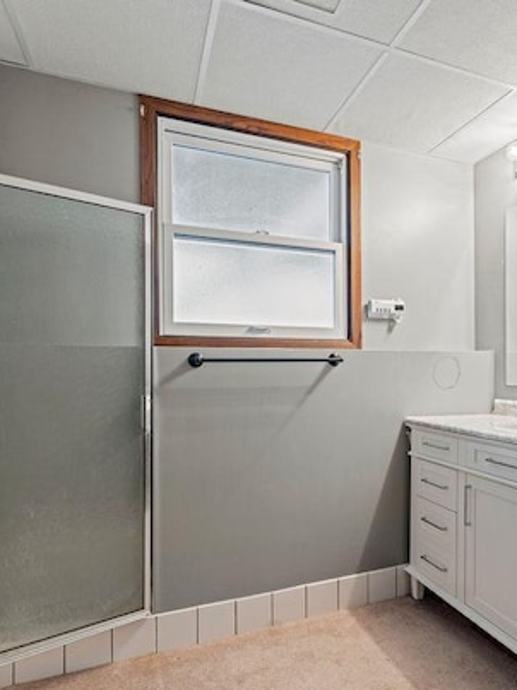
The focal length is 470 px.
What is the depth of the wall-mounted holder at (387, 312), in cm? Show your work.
Endpoints: (364, 309), (405, 310)
Physical size ≈ 21.1 cm
Size in the image = √((405 − 364)² + (310 − 309)²) = 41 px
Distance from the camera = focal length × physical size / size in the image = 470 × 21.1 / 41 = 241.9 cm
